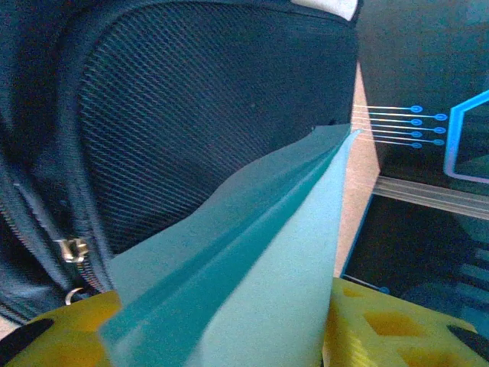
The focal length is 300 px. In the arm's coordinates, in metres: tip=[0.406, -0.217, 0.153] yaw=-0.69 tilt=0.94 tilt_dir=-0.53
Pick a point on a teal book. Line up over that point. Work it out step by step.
Teal book: at (259, 260)
Where the gripper would land: (139, 236)
Error right in the image ≈ -0.015 m (as if seen from straight overhead; perspective puts the point's pixel right of the landing spot)
Error up in the image ≈ 0.026 m (as if seen from straight overhead; perspective puts the point's pixel below the landing spot)
Image right, in the arm's axes = (cos(yaw), sin(yaw)) = (cos(-0.69), sin(-0.69)) = (0.771, -0.637)
Image up, in the arm's axes = (-sin(yaw), cos(yaw)) = (0.637, 0.771)
Move = error right × image right + error up × image up = -0.015 × (0.771, -0.637) + 0.026 × (0.637, 0.771) = (0.005, 0.030) m
Target = tip + move = (0.406, -0.217) + (0.005, 0.030) = (0.411, -0.187) m
Length of the move = √(0.005² + 0.030²) = 0.030 m
Lined up to begin with (within 0.02 m)? 0.030 ≥ 0.02, so no
